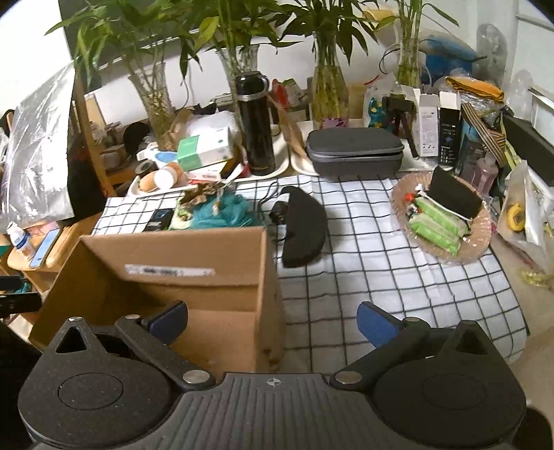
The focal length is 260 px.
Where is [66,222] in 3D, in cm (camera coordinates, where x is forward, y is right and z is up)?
(62.9, -65.5, 5.9)

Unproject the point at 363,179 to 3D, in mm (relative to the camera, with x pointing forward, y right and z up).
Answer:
(543, 198, 137)

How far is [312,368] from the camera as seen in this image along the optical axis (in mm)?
301

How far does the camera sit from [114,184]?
943 mm

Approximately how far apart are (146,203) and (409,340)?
648 millimetres

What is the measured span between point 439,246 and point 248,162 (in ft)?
1.476

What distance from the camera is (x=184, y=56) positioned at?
540 millimetres

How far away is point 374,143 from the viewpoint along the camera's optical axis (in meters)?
0.493

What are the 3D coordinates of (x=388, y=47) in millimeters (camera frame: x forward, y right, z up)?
(813, 496, 838)

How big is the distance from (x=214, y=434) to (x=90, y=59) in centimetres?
73.6

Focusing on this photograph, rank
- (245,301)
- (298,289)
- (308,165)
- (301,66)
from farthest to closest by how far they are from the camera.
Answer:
(301,66) > (308,165) > (298,289) > (245,301)

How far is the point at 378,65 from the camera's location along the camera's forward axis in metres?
0.885

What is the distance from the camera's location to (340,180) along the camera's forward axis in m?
0.553

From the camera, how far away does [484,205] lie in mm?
390

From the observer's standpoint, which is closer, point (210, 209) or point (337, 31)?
point (210, 209)

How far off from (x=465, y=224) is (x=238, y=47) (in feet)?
2.015

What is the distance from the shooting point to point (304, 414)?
1.76 inches

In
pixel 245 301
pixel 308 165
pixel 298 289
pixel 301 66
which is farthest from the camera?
pixel 301 66

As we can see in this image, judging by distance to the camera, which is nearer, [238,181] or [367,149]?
[367,149]

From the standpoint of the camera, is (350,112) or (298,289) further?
(350,112)

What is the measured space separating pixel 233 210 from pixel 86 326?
0.334m

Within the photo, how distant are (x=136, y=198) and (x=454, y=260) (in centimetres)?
72.8

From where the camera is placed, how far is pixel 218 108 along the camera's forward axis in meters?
0.931
